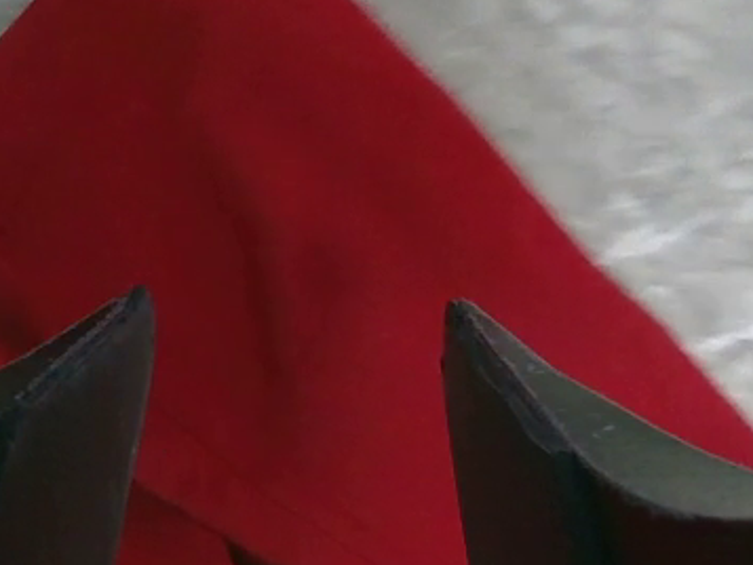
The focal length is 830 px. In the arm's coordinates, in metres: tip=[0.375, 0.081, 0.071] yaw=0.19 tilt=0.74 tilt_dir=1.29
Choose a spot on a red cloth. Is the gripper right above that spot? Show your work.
Red cloth: pixel (192, 127)
Where the gripper would land: (212, 237)
Error right in the image ~ -0.005 m
Error up in the image ~ 0.027 m
Image right, in the arm's axes = (cos(yaw), sin(yaw)) = (cos(0.19), sin(0.19)) = (0.982, 0.189)
Image up, in the arm's axes = (-sin(yaw), cos(yaw)) = (-0.189, 0.982)
Move = error right * image right + error up * image up = -0.005 * (0.982, 0.189) + 0.027 * (-0.189, 0.982) = (-0.010, 0.026) m
Goal = tip + move = (0.375, 0.081) + (-0.010, 0.026) = (0.365, 0.107) m
Distance to move = sqrt((-0.010)**2 + 0.026**2) = 0.028 m
Lined up (within 0.02 m)? 0.028 >= 0.02, so no
